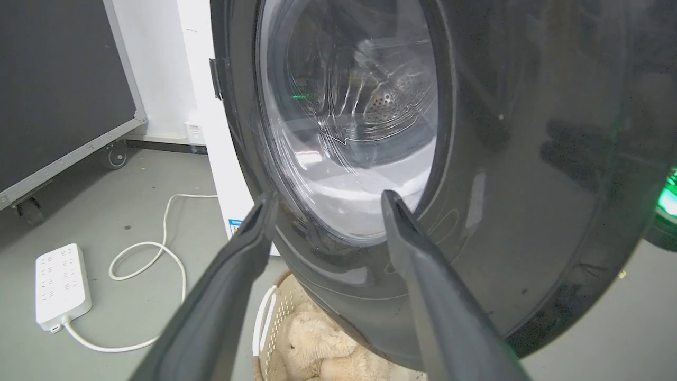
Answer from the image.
- Please verify whether the lens is less than 200 cm from the surface at column 92, row 190.
- Yes.
- Depth of the surface at column 122, row 114 from the viewer?
- 97.7 cm.
- does the surface at column 100, row 138 sit further than 58 cm away from the lens
- Yes.
- Could you work out the distance between the surface at column 100, row 138 and the surface at column 92, row 190?
- 19.4 cm.
- How distant is the surface at column 218, row 219 from the surface at column 59, row 137?
- 55.0 cm.
- Depth of the surface at column 51, row 59 from the viewer?
- 69.8 cm.
